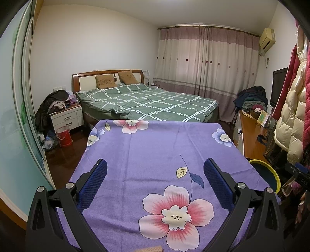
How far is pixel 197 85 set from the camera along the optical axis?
290.7cm

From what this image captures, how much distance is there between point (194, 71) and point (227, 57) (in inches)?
40.07

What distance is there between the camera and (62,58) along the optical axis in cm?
140.1

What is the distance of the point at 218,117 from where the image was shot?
2.195 m

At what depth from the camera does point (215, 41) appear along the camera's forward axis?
7.080 ft

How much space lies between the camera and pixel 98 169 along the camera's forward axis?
3.67 inches

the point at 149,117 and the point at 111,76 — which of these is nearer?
the point at 149,117

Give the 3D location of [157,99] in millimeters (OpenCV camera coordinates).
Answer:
(58, -427, 1807)

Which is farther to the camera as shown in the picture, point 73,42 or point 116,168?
point 73,42

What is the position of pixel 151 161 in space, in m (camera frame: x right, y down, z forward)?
(-0.007, 0.107, 0.362)

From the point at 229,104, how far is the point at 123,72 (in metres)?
2.684

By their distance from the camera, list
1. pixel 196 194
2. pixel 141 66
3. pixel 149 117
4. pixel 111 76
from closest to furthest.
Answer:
pixel 196 194, pixel 149 117, pixel 111 76, pixel 141 66

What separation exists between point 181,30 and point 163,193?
380.9 centimetres

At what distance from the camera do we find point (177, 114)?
1248 mm

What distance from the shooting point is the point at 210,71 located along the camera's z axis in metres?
2.569

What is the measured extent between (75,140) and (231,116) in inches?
133.62

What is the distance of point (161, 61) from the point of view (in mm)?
3255
